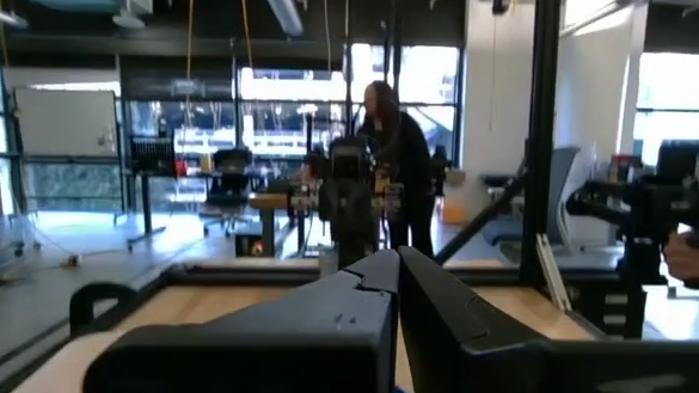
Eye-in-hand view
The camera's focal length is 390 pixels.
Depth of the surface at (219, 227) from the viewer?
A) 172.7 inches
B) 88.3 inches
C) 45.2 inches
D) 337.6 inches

A

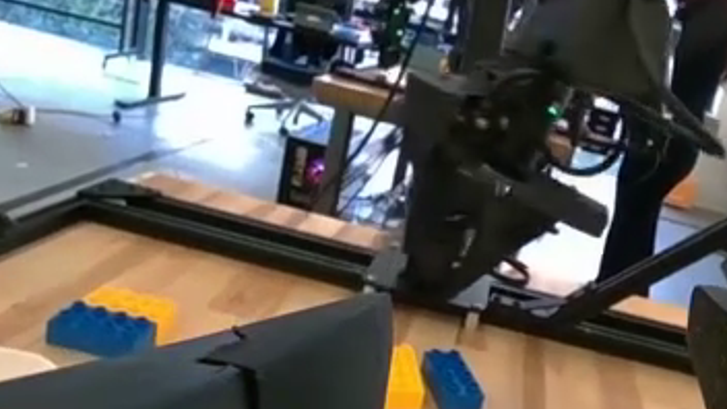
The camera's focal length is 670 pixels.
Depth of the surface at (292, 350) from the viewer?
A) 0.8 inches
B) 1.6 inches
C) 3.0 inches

C

